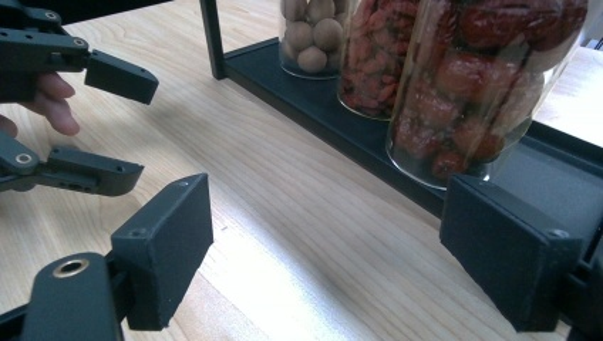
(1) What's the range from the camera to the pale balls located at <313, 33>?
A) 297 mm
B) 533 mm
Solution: A
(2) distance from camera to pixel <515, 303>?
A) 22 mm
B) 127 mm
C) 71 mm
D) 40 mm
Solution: C
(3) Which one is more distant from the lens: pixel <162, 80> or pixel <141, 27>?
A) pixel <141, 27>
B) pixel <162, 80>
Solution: A
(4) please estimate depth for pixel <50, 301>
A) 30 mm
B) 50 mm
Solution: B
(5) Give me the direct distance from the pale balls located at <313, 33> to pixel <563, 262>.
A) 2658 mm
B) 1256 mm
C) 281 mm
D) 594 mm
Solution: C
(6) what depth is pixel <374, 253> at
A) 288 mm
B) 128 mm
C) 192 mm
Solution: C
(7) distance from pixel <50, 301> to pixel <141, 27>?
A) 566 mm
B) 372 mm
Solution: A
